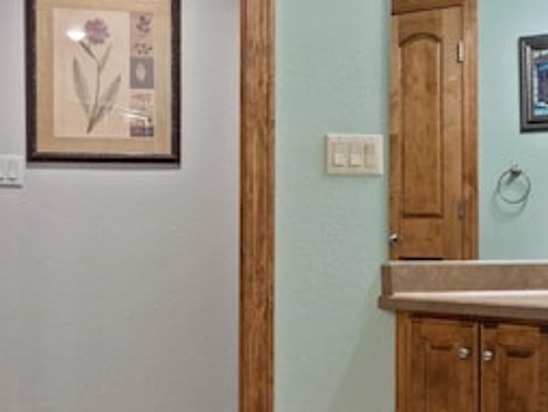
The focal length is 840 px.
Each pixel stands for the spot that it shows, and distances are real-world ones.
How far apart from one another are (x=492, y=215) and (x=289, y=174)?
63 cm

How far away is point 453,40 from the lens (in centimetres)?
249

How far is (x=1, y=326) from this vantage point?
11.6ft

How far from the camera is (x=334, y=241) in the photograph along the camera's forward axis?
94.3 inches

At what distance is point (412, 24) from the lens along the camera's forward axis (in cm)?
245

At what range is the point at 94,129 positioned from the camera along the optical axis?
3625mm

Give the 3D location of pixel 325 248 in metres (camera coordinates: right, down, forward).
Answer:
(0.15, 0.12, 2.39)

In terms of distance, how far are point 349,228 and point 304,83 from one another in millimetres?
429

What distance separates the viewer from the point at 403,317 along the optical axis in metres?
2.38

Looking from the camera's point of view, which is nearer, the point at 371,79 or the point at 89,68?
the point at 371,79

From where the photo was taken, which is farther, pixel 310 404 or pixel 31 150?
pixel 31 150

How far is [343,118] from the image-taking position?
2414 millimetres

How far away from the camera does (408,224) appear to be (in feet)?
7.99

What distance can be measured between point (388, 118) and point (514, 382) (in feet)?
2.72

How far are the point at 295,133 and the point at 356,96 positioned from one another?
21 cm

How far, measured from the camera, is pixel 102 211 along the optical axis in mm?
3631

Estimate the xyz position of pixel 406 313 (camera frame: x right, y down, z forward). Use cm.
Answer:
(38, 31, 238)

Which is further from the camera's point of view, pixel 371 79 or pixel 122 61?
pixel 122 61

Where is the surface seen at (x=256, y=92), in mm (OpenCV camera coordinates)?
(-41, -311, 2359)

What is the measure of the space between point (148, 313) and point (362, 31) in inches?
68.0

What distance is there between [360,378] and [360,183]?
56 centimetres
